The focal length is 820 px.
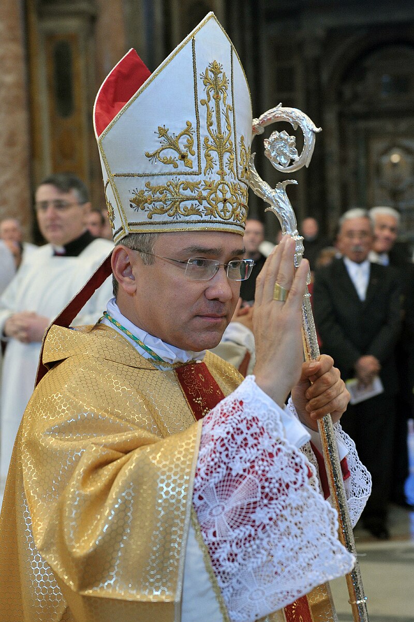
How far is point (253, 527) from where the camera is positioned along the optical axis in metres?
1.47

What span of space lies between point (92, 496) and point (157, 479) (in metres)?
0.12

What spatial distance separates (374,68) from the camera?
15.3m

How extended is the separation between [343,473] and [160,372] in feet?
1.77

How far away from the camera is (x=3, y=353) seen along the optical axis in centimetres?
517

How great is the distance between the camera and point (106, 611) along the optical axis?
4.82ft

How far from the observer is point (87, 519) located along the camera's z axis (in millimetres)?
1481

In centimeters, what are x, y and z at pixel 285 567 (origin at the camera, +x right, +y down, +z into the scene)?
(14, 45, 146)

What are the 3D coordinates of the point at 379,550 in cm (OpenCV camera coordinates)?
(102, 142, 486)

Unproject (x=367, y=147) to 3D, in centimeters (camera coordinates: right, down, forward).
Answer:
(305, -310, 1555)

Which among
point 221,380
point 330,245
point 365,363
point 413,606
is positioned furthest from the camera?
point 330,245

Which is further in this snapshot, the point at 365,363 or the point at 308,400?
the point at 365,363

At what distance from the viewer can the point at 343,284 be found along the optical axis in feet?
17.9

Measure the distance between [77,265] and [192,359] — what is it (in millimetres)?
2937

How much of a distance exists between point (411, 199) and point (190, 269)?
14236mm

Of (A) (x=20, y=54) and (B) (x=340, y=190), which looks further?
(B) (x=340, y=190)

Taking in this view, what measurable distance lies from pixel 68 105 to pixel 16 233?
2347 mm

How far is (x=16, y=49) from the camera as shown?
7.10m

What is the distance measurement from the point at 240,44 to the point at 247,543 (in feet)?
44.7

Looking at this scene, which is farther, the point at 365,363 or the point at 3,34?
the point at 3,34

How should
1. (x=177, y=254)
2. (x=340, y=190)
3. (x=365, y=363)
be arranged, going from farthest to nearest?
1. (x=340, y=190)
2. (x=365, y=363)
3. (x=177, y=254)

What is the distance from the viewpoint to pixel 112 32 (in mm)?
8484

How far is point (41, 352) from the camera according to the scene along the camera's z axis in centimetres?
188
